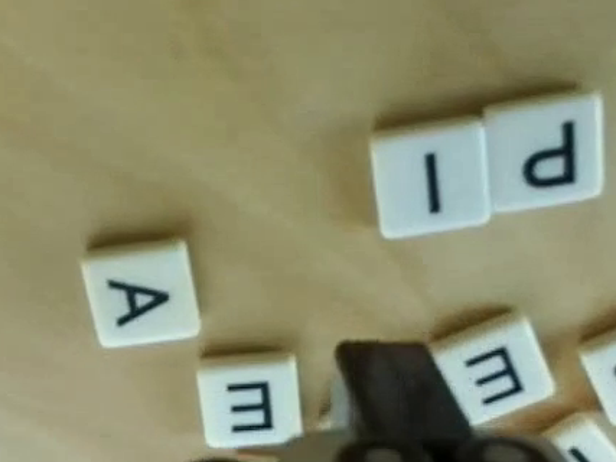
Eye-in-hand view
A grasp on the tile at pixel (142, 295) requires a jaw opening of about 19 mm.
